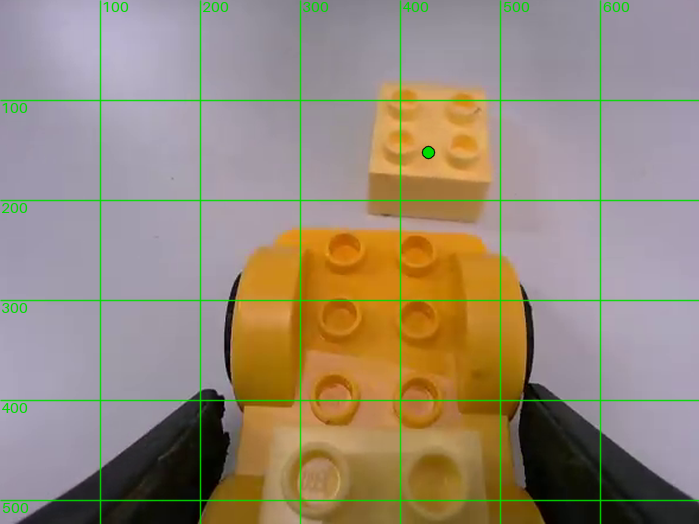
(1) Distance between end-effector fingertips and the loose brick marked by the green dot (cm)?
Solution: 7 cm
